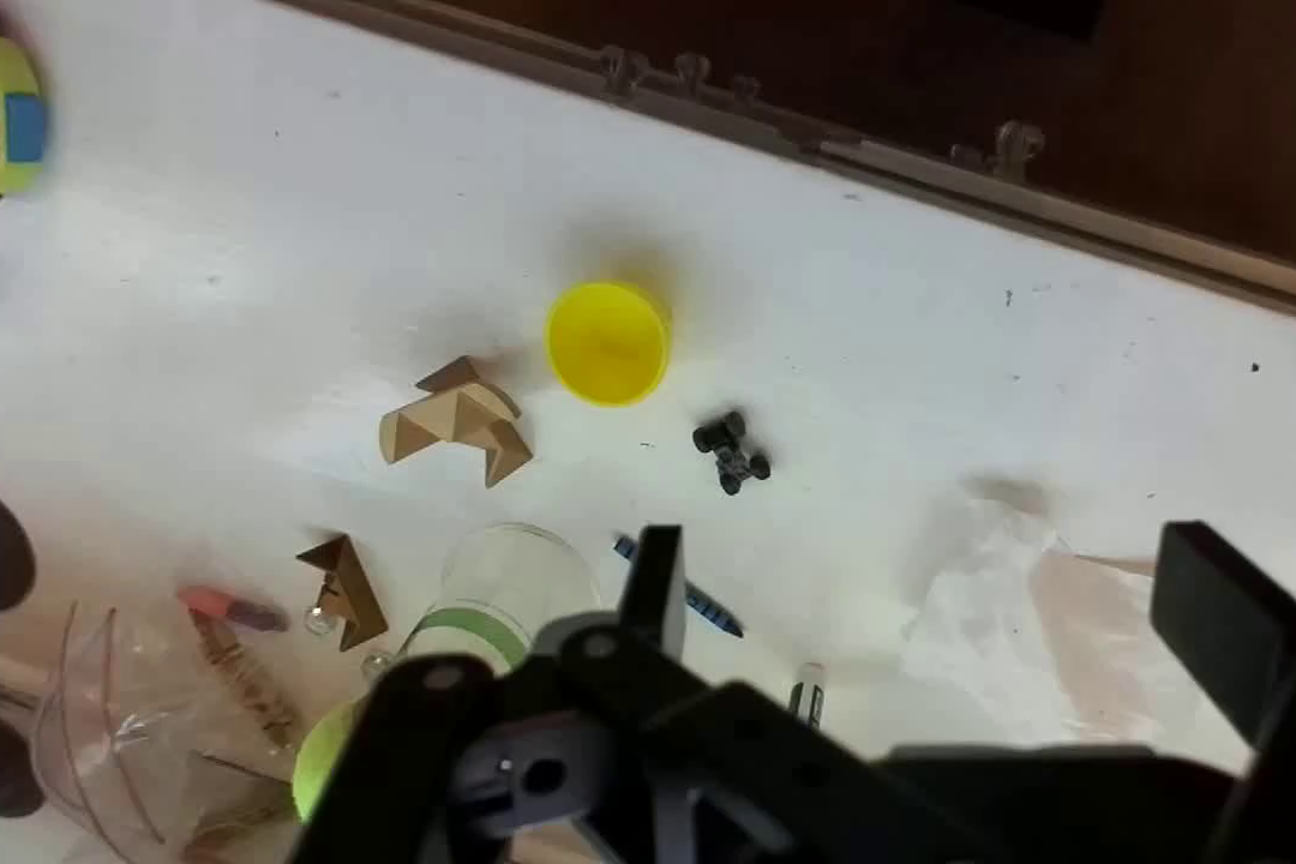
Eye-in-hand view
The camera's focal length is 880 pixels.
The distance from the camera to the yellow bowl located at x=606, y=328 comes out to 41.7 cm.
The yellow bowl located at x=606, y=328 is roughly 5.9 cm across.
